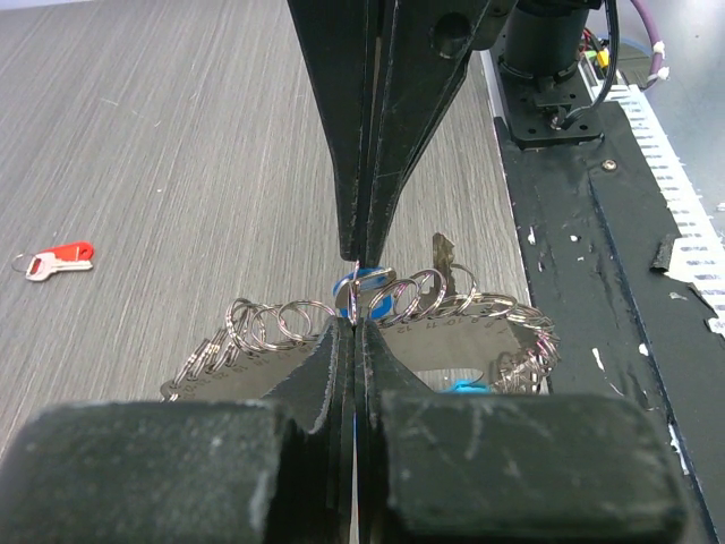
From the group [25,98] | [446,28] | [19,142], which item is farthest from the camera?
[25,98]

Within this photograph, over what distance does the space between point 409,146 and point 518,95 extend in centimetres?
31.3

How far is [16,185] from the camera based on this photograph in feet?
1.33

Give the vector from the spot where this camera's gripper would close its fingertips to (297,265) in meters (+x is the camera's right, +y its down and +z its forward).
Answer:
(-0.044, -0.024, 0.172)

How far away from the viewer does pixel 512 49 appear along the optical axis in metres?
0.38

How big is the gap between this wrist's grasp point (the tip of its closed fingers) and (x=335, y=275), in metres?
0.17

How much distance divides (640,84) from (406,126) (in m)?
0.38

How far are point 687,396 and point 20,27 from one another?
80.8 cm

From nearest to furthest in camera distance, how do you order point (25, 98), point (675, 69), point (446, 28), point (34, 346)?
point (446, 28) → point (34, 346) → point (675, 69) → point (25, 98)

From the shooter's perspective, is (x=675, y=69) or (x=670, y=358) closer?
(x=670, y=358)

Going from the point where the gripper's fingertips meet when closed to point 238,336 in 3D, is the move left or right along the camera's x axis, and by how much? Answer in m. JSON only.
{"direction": "left", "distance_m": 0.043}

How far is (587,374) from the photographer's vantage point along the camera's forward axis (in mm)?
255

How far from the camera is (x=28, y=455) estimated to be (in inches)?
1.23

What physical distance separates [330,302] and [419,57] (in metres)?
0.21

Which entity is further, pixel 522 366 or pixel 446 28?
pixel 522 366

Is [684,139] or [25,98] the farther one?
[25,98]

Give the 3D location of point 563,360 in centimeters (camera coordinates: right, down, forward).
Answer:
(11.8, 5.1, 26.1)

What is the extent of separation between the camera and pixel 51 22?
1.891 feet

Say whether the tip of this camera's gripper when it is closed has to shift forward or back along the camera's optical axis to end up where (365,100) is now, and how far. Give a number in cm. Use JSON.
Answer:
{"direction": "back", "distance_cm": 3.9}

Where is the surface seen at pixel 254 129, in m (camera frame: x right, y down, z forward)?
(-0.101, -0.134, 0.410)

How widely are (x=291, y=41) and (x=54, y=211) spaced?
0.969 feet

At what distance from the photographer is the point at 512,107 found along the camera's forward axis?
37.3 centimetres

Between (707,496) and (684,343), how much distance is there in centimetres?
8.1

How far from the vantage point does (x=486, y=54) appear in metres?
0.43

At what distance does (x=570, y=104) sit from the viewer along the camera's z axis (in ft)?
1.19

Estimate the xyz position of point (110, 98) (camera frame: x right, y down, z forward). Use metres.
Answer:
(-0.267, -0.186, 0.464)

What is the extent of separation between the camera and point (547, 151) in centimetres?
35.2
